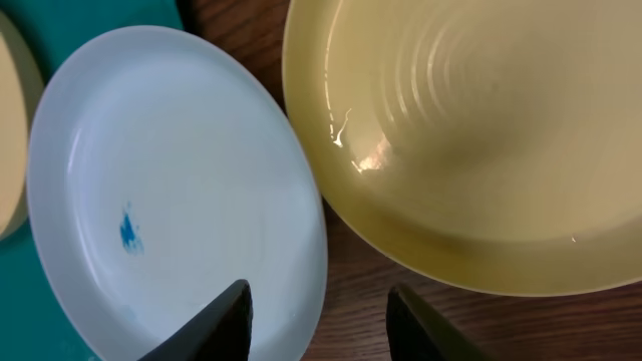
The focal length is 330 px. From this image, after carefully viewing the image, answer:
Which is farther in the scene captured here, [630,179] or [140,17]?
[140,17]

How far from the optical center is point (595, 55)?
13.0 centimetres

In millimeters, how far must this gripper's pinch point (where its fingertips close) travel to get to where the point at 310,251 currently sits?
63

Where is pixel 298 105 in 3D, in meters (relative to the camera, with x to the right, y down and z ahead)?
(-0.009, -0.034, 0.152)

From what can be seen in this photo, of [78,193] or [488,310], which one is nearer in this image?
[488,310]

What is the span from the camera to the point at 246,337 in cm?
9.1

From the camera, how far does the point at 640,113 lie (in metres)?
0.129

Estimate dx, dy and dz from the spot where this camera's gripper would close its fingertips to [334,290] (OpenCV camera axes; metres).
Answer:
(0.009, 0.024, 0.079)

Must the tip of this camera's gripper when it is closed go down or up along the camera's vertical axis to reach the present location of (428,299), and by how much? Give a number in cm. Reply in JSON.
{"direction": "down", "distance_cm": 2.4}

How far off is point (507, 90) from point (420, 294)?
0.336 ft

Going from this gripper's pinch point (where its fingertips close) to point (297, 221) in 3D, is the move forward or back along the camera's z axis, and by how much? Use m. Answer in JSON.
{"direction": "forward", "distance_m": 0.066}

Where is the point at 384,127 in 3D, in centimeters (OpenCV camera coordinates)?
(3.2, -2.4, 15.5)

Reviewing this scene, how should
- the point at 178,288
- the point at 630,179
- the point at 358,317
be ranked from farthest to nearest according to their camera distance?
the point at 178,288 > the point at 358,317 > the point at 630,179

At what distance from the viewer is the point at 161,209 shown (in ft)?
0.626

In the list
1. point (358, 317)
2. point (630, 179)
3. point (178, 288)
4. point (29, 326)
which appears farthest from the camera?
point (29, 326)

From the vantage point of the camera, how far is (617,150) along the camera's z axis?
5.20 inches

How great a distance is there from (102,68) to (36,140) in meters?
0.059

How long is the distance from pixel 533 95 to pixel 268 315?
6.55 inches

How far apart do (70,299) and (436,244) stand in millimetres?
218

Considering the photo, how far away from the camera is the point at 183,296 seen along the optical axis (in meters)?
0.195

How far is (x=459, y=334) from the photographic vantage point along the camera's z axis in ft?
0.207

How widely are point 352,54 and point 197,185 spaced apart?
10.9cm

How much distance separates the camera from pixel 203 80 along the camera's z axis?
162 millimetres

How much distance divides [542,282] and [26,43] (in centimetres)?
30.7

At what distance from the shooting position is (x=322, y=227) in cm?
14.4

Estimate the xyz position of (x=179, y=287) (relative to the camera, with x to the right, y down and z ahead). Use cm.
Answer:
(-8.4, 6.5, 19.5)

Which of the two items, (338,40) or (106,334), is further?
(106,334)
